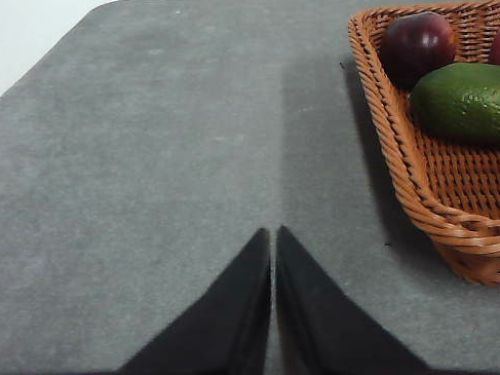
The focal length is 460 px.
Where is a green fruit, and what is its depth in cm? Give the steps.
Pixel: (484, 103)
Endpoints: (476, 142), (480, 63)
Apparent size = √((480 - 476)² + (142 - 63)²) = 79 px
True size ≈ 5.4 cm
Depth = focal length · true size / apparent size = 460 · 5.4 / 79 = 31.4 cm
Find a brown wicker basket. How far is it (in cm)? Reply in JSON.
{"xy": [456, 192], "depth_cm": 29.0}
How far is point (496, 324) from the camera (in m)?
0.225
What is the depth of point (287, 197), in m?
0.311
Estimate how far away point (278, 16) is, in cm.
61.0
